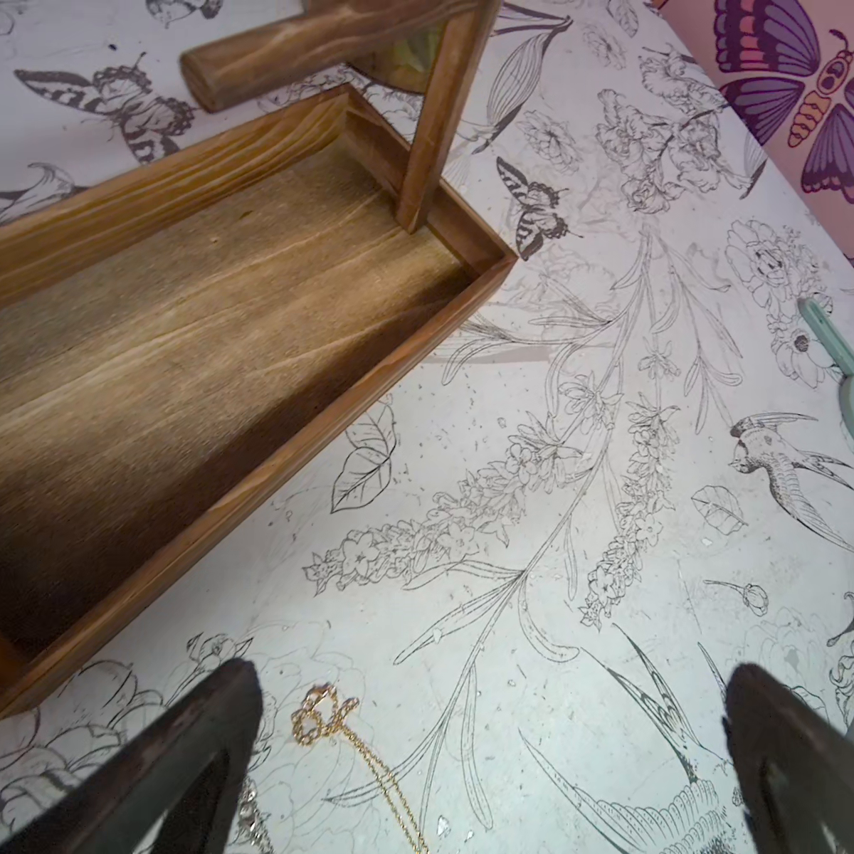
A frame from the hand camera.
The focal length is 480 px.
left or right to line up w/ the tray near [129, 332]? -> Left
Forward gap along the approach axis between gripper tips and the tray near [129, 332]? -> 6.6 in
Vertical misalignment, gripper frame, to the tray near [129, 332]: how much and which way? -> Up: 0.6 in
